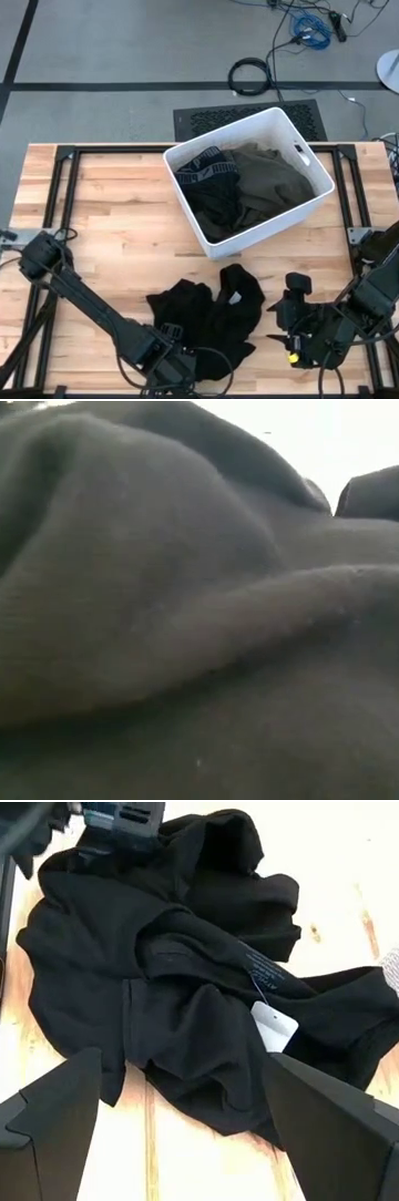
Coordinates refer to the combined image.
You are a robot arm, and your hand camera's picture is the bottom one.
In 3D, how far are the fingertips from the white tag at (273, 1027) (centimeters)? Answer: 18.9 cm
